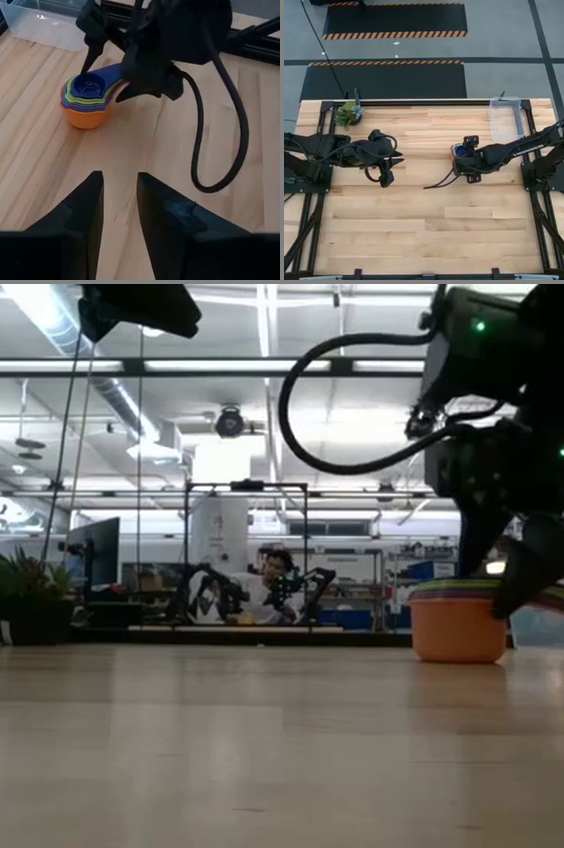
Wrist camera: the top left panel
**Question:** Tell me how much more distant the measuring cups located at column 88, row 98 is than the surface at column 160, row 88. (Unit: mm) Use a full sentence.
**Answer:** Along the optical axis, the measuring cups located at column 88, row 98 are offset behind the surface at column 160, row 88 by 64 mm.

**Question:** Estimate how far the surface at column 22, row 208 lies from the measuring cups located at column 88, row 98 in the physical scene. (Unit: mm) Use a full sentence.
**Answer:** From the measuring cups located at column 88, row 98 to the surface at column 22, row 208 it is 188 mm.

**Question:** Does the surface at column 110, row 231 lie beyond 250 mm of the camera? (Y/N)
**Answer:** Y

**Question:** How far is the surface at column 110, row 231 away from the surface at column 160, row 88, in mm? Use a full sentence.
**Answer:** The surface at column 110, row 231 and the surface at column 160, row 88 are 201 mm apart.

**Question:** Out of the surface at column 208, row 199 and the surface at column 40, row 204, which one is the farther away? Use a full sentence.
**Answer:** Comparing how far the surface at column 208, row 199 and the surface at column 40, row 204 are from the camera, the farther is the surface at column 208, row 199.

